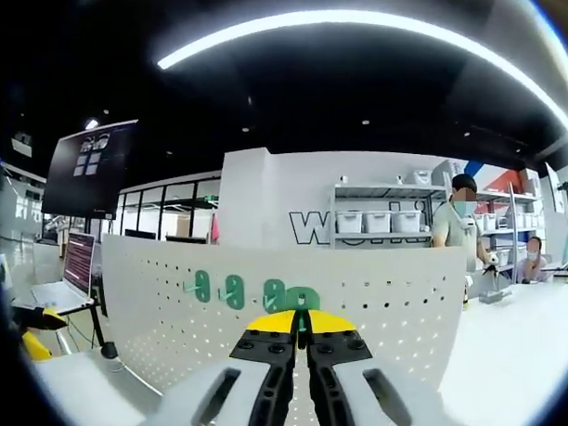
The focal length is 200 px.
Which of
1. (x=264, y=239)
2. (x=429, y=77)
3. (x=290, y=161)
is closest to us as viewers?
(x=429, y=77)

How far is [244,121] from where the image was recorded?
2.525 m

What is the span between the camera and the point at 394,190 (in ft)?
7.146

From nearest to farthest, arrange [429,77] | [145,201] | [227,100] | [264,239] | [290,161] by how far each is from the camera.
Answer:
[429,77] < [227,100] < [264,239] < [290,161] < [145,201]

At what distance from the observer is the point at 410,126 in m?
2.078

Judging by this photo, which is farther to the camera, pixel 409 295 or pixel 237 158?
pixel 237 158

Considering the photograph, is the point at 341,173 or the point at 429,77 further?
the point at 341,173

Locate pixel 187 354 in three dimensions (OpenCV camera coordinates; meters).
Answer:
(-0.160, 0.223, 0.228)

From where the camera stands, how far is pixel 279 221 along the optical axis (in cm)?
280.9

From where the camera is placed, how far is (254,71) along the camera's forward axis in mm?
1725

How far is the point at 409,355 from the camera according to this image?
159 mm

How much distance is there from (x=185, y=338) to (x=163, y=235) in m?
4.544

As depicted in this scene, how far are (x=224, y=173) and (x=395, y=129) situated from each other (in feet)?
8.656

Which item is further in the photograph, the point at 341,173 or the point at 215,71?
the point at 341,173

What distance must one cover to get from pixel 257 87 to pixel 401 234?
2365 mm

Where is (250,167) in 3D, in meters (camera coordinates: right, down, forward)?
(-0.515, -0.688, 2.896)

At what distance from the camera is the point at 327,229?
8.613ft

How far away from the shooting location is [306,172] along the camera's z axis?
2865mm

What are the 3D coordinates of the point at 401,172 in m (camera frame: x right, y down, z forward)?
(1.722, -0.621, 2.495)

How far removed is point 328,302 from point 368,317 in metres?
0.052

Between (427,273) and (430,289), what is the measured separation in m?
0.021

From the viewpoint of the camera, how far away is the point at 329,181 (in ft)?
9.020

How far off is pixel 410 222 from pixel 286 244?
1.658 m
